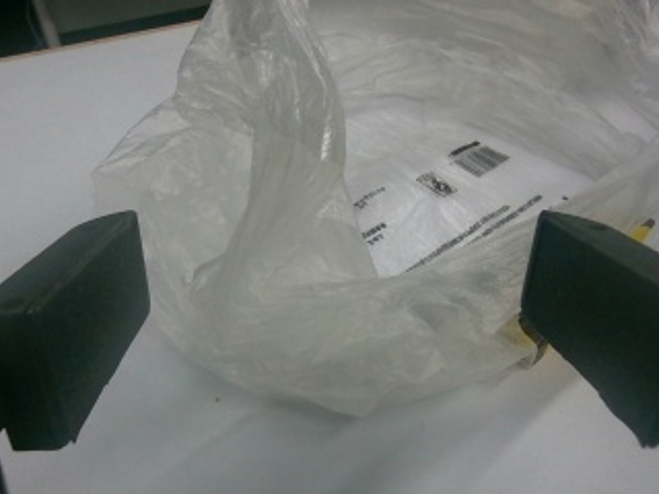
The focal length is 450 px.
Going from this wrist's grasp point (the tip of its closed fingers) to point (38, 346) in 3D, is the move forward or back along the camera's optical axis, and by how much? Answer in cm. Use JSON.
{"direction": "back", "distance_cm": 5.3}

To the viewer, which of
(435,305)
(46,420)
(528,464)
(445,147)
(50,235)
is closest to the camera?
(46,420)

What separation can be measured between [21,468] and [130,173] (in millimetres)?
111

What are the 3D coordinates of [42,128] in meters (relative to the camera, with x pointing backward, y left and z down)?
(-0.280, 0.188, -0.078)

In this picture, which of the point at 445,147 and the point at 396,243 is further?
the point at 445,147

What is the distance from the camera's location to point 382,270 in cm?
21.6

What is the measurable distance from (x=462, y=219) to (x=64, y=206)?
0.713ft

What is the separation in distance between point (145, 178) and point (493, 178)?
0.694 feet

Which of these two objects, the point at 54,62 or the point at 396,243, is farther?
the point at 54,62

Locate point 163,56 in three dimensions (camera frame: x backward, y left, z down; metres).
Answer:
(-0.379, 0.145, -0.166)

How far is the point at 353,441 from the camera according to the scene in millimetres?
158

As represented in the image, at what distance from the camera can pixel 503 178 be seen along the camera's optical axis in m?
0.290

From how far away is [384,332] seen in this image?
0.132 m

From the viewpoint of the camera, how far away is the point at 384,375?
0.139 metres

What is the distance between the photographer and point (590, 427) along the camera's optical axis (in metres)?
0.172

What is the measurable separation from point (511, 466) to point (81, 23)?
1805 millimetres

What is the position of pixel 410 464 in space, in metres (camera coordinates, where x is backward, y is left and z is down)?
(-0.155, -0.028, 0.075)

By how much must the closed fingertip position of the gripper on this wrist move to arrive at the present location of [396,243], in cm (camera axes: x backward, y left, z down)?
(-12.0, -3.0, -0.8)

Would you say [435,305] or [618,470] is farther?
[618,470]

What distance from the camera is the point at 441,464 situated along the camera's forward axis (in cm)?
15.6

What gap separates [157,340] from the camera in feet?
0.585

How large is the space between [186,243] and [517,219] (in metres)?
0.186

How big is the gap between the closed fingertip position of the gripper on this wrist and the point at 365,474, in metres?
0.080

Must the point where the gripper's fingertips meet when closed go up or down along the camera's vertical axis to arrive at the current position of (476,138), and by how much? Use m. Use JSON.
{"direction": "up", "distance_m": 0.083}

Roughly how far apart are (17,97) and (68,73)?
4.9 centimetres

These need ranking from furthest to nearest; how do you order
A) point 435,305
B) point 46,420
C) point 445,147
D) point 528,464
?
point 445,147, point 528,464, point 435,305, point 46,420

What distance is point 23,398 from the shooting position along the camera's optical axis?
0.202ft
